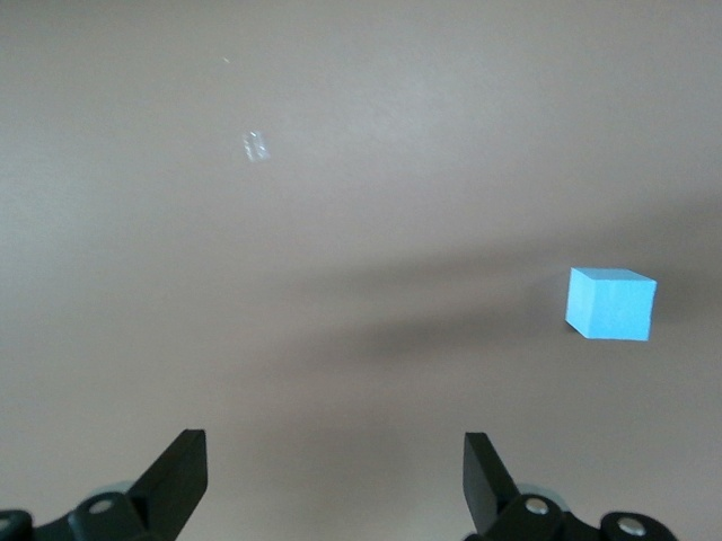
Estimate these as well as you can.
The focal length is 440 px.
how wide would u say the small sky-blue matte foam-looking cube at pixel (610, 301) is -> 7.8 centimetres or so.
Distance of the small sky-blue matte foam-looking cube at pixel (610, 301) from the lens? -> Looks like 41.1 centimetres.
